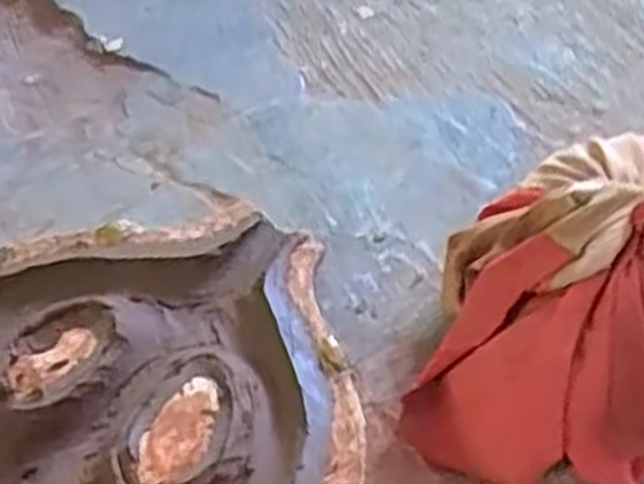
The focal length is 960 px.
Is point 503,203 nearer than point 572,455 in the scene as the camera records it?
No

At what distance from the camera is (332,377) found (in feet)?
1.693

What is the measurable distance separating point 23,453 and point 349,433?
0.176 metres

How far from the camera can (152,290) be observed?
22.56 inches

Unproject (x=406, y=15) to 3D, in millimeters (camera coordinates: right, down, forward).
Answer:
(64, -170, 753)

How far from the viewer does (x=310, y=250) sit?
1.908 feet

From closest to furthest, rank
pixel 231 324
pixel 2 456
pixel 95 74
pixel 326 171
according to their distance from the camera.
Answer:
pixel 2 456, pixel 231 324, pixel 326 171, pixel 95 74

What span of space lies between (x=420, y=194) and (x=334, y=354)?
6.74 inches

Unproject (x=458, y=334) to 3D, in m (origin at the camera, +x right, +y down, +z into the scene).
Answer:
(0.078, 0.053, 0.550)

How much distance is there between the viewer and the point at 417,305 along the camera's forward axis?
23.94 inches

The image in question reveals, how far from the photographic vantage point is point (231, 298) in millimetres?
574

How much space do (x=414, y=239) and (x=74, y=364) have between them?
9.32 inches

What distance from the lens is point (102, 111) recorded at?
0.718m

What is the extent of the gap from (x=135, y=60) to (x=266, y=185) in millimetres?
166

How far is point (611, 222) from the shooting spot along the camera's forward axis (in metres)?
0.518

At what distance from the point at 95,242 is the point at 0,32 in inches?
11.25

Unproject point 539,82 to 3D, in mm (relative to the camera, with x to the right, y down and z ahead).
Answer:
(155, -113, 711)

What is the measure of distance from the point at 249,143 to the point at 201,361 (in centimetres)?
21.7

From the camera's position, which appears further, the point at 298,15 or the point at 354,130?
the point at 298,15

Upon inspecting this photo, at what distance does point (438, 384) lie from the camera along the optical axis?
1.812 feet

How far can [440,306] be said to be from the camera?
23.34 inches

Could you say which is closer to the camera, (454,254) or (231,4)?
(454,254)

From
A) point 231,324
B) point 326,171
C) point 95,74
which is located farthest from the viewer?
point 95,74
